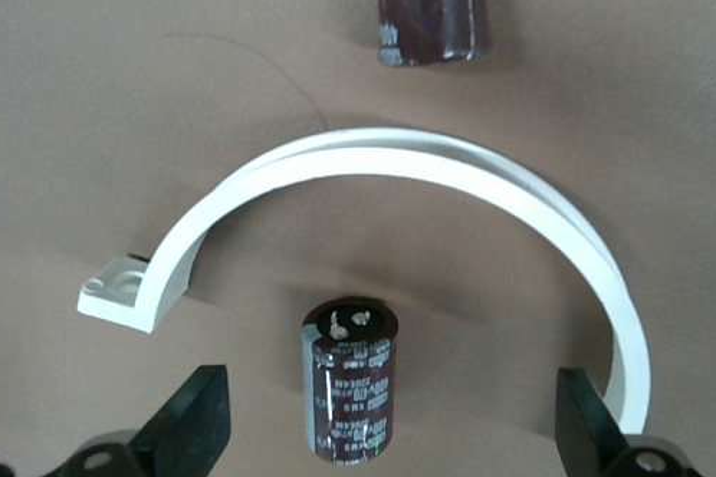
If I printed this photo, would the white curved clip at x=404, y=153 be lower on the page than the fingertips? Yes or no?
No
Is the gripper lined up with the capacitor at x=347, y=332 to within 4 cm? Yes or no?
Yes
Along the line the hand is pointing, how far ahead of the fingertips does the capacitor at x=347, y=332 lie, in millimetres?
9 mm
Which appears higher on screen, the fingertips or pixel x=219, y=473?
The fingertips
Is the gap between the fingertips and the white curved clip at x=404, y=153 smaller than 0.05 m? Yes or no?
No
